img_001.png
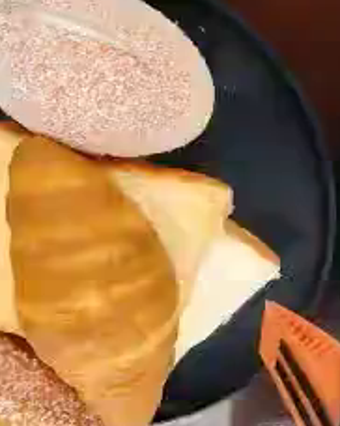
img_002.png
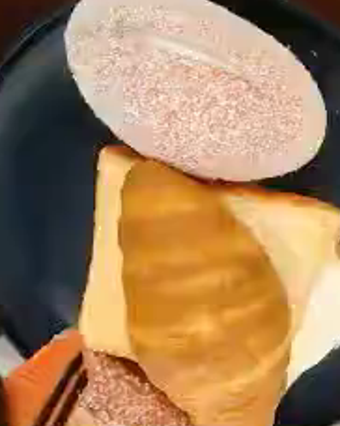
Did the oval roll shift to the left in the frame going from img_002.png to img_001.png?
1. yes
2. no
1
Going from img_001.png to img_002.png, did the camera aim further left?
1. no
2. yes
2
